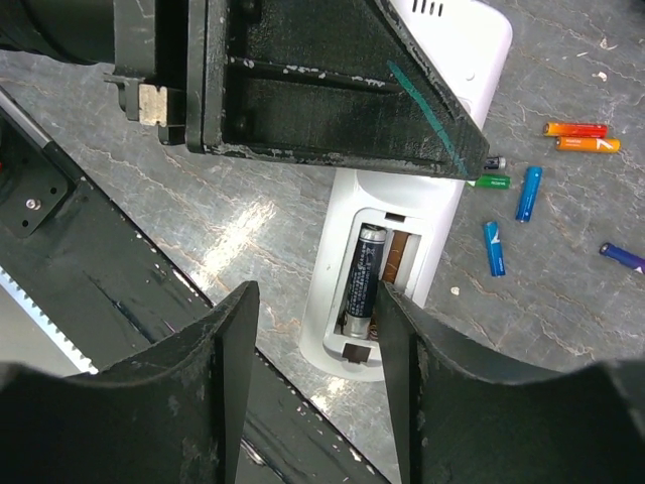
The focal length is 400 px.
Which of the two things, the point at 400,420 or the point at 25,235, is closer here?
the point at 400,420

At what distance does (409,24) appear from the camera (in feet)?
0.380

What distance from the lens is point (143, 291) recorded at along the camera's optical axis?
346mm

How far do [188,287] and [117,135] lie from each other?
152mm

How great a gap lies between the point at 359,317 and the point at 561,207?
0.801 ft

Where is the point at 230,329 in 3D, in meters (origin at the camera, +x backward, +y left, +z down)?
(-0.102, 0.023, 0.022)

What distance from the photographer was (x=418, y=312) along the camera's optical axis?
0.367 ft

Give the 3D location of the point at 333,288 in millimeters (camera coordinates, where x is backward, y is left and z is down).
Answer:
(-147, -5, 17)

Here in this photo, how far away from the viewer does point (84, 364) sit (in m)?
0.351

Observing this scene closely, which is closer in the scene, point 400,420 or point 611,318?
point 400,420

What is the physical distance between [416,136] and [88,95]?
1.163ft

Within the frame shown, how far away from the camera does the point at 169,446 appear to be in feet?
0.203

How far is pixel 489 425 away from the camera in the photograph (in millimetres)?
54

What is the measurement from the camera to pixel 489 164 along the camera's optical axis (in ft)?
1.002

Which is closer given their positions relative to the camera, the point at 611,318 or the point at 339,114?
the point at 339,114

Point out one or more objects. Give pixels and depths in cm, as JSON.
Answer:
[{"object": "remote control", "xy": [348, 344], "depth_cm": 15.2}]

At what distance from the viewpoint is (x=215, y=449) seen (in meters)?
0.087

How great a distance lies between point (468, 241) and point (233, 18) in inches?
10.42
